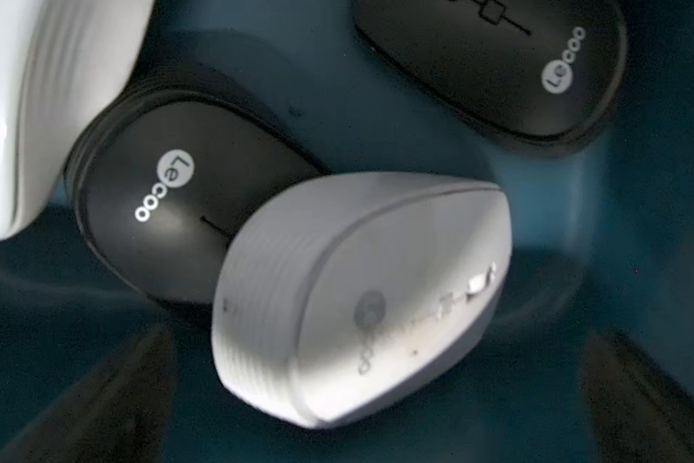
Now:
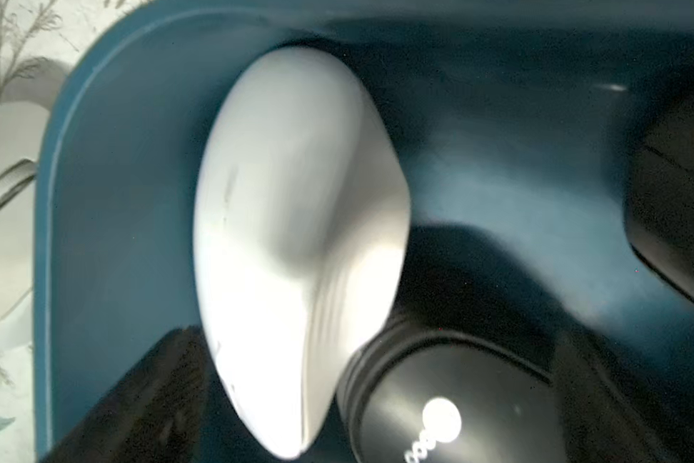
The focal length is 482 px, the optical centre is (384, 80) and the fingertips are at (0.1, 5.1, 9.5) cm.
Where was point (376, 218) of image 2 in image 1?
out of view
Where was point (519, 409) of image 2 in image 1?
[248, 157]
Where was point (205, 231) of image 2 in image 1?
out of view
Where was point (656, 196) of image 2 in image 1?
out of view
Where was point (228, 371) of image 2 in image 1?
out of view
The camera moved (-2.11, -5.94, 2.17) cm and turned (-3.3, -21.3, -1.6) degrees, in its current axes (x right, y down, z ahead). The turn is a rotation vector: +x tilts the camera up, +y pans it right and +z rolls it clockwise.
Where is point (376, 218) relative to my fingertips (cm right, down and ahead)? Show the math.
Same point in image 1: out of view, so can't triangulate
Estimated depth ≈ 11.9 cm
Right of the camera ≈ -0.2 cm
Down from the camera ≈ 3.2 cm
From the fingertips = (right, down, depth) − fingertips = (-0.2, 3.2, 11.9) − (0.1, 5.1, 9.5) = (-0.3, -1.9, 2.4) cm
Between the fingers? no
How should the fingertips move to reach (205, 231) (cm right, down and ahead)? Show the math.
Same point in image 1: out of view, so can't triangulate
Estimated depth ≈ 12.0 cm
Right of the camera ≈ -4.4 cm
Down from the camera ≈ 3.5 cm
From the fingertips = (right, down, depth) − fingertips = (-4.4, 3.5, 12.0) − (0.1, 5.1, 9.5) = (-4.5, -1.6, 2.5) cm
Between the fingers? no
